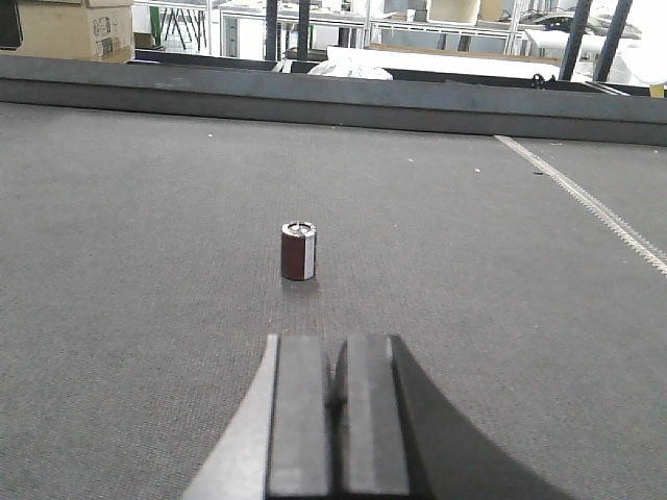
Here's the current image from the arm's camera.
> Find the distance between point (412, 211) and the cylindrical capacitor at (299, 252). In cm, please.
20.4 centimetres
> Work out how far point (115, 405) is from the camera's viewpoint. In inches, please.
11.5 inches
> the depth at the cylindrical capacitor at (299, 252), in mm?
418 millimetres
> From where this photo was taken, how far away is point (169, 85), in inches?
34.1 inches
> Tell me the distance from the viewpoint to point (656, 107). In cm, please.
90.2 centimetres
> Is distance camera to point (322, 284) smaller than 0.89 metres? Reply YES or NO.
YES
